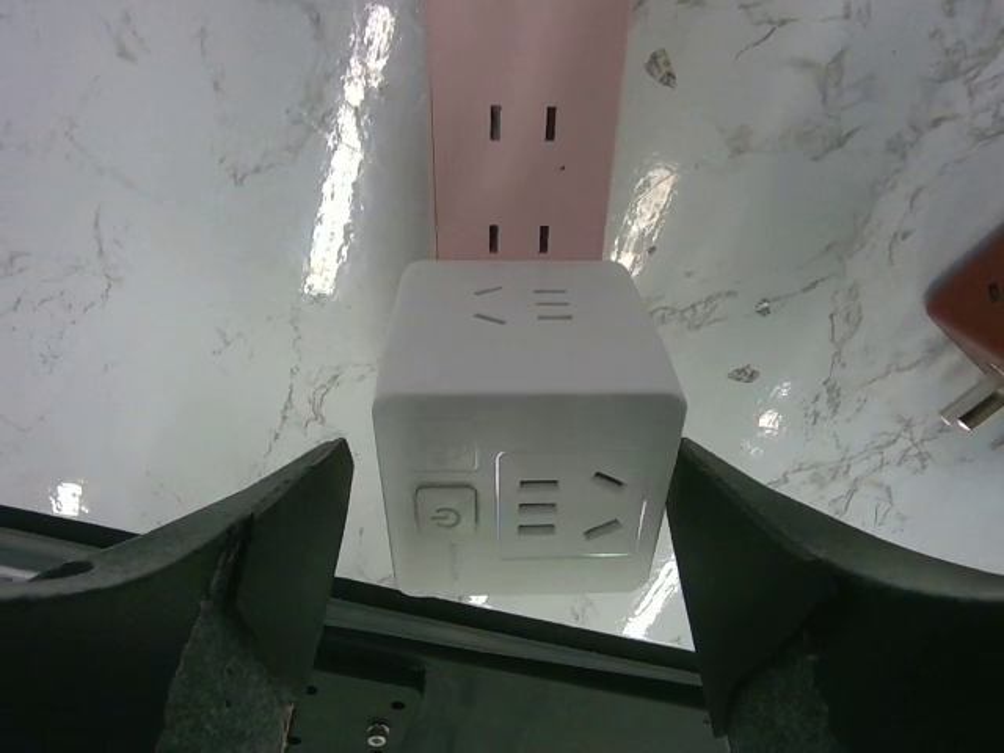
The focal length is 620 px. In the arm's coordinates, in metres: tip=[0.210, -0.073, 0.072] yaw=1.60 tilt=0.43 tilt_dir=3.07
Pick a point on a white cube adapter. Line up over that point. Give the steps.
White cube adapter: pixel (526, 424)
Where the gripper would land: (503, 455)
Gap right in the image ≈ 0.004 m
Gap up in the image ≈ 0.025 m
Image right, in the arm's axes = (cos(yaw), sin(yaw)) = (cos(1.60), sin(1.60)) = (-0.029, 1.000)
Image up, in the arm's axes = (-sin(yaw), cos(yaw)) = (-1.000, -0.029)
Move = gap right × image right + gap up × image up = 0.004 × (-0.029, 1.000) + 0.025 × (-1.000, -0.029) = (-0.025, 0.003) m
New position = tip + move = (0.210, -0.073) + (-0.025, 0.003) = (0.185, -0.070) m
Distance to move = √((-0.025)² + 0.003²) = 0.025 m
Lined up already (within 0.02 m)? 0.025 ≥ 0.02, so no
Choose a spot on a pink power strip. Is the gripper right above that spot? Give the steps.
Pink power strip: pixel (526, 127)
Where the gripper would land: (503, 455)
Gap right in the image ≈ 0.007 m
Gap up in the image ≈ 0.073 m
Image right, in the arm's axes = (cos(yaw), sin(yaw)) = (cos(1.60), sin(1.60)) = (-0.029, 1.000)
Image up, in the arm's axes = (-sin(yaw), cos(yaw)) = (-1.000, -0.029)
Move = gap right × image right + gap up × image up = 0.007 × (-0.029, 1.000) + 0.073 × (-1.000, -0.029) = (-0.073, 0.005) m
New position = tip + move = (0.210, -0.073) + (-0.073, 0.005) = (0.137, -0.068) m
Distance to move = √((-0.073)² + 0.005²) = 0.073 m
Lined up (within 0.02 m)? 0.073 ≥ 0.02, so no
